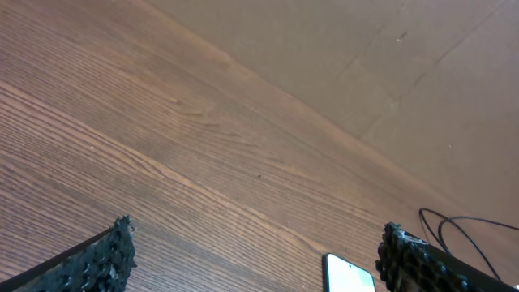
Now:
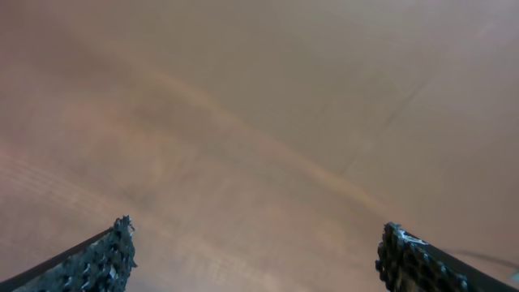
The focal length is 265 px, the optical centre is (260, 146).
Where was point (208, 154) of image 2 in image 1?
[224, 110]
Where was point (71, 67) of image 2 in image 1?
[83, 14]
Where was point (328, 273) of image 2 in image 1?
[344, 233]
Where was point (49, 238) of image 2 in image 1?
[69, 183]
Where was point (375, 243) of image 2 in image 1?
[391, 208]
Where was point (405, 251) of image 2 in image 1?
on the gripper
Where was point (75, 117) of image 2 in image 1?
[89, 65]
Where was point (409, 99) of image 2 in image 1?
[441, 59]
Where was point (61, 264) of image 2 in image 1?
on the gripper
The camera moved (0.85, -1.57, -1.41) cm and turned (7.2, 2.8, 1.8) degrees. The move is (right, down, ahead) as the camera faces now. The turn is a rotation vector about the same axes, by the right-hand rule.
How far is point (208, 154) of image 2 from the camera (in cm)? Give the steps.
Match in image 1: (224, 110)
Lens distortion: small
Corrected for the turn = (224, 110) rotated by (-7.2, -2.8, -1.8) degrees = (210, 145)
Shift in y = 145 - 154 = -9 px, too small to triangulate
Depth ≈ 45.1 cm
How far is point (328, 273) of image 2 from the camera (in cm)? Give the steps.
Match in image 1: (344, 233)
Lens distortion: small
Corrected for the turn = (344, 233) rotated by (-7.2, -2.8, -1.8) degrees = (337, 267)
Shift in x = 337 - 328 = 9 px, too small to triangulate
Depth ≈ 38.7 cm
